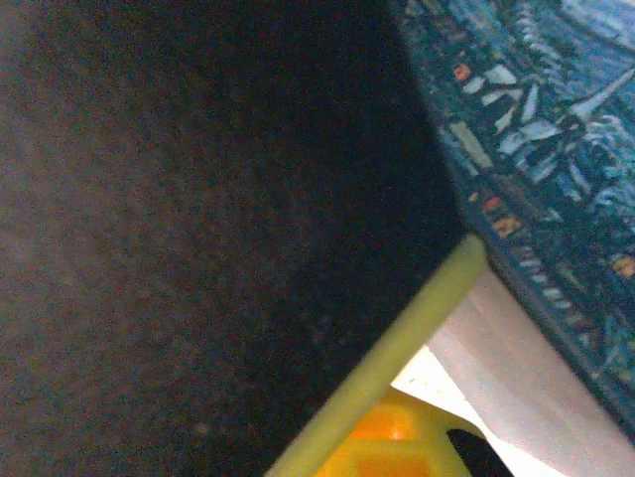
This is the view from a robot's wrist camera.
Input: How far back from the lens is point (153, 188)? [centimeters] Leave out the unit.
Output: 3.5
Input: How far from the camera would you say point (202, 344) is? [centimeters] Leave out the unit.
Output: 4.0
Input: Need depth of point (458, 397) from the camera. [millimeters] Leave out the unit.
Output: 144
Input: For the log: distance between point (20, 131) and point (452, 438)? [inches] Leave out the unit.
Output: 2.6
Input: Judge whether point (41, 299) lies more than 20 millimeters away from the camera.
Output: yes
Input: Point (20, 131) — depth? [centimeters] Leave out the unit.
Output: 2.9
